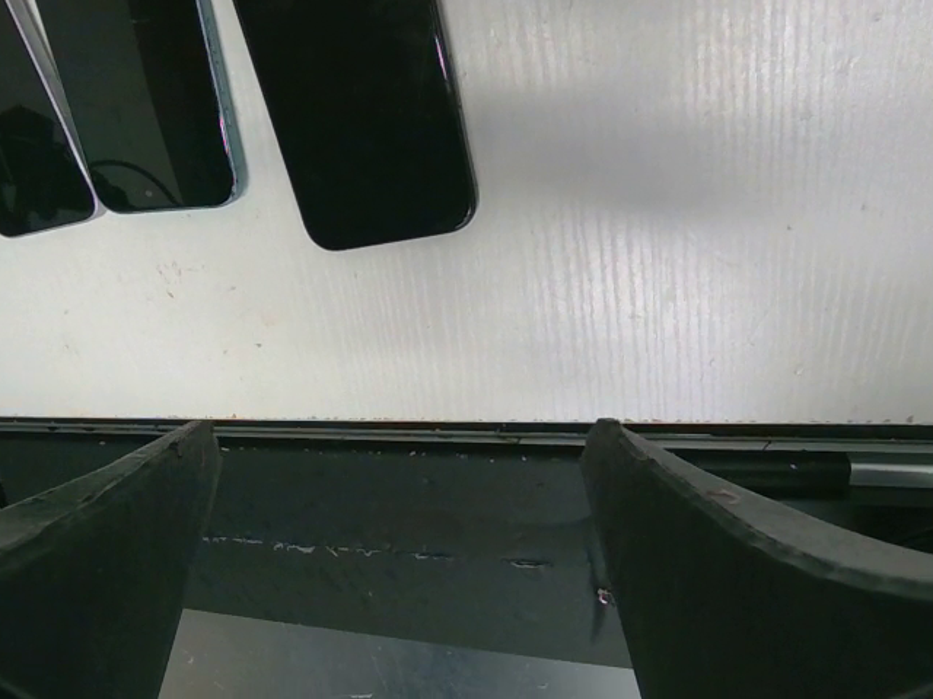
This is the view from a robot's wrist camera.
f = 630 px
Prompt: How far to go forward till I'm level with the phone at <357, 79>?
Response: 0.138 m

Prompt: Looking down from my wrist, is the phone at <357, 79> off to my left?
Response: yes

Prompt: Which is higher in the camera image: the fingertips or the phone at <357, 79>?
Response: the phone at <357, 79>

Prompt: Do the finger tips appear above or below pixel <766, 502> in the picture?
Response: above

